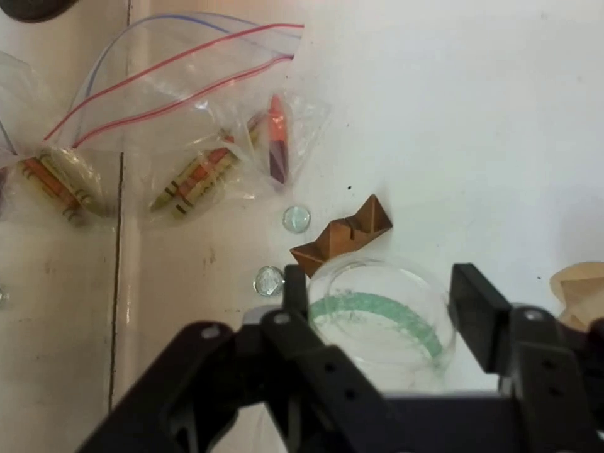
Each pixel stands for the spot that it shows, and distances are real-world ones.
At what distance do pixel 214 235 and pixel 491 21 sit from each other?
239 mm

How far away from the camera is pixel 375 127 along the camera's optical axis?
314 millimetres

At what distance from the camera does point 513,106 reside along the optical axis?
0.300 meters

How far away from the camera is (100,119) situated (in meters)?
0.235

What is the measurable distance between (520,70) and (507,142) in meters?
0.051

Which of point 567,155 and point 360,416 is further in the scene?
point 567,155

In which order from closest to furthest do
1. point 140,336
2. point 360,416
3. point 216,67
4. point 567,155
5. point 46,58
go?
1. point 360,416
2. point 216,67
3. point 567,155
4. point 140,336
5. point 46,58

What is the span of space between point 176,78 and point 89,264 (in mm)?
170

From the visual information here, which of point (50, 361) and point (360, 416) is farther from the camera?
point (50, 361)

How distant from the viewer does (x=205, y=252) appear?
1.036 feet

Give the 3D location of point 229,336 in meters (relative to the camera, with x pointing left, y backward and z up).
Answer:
(0.019, -0.117, -0.028)

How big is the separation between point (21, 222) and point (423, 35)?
32.5 centimetres

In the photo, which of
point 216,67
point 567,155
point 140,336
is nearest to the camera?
point 216,67

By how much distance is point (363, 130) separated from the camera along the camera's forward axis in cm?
31.5

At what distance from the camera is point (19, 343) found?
0.327 m

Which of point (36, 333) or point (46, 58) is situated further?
point (46, 58)

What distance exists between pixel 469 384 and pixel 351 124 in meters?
0.181

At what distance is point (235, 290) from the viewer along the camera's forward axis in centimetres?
30.5

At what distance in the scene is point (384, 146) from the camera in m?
0.310

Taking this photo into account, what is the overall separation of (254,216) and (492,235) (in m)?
0.152

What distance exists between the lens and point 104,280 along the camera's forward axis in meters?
0.325

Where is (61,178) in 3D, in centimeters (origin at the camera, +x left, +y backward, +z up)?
(17.9, -34.3, 3.5)

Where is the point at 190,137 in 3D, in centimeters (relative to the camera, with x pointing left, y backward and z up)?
(5.6, -23.4, 4.5)
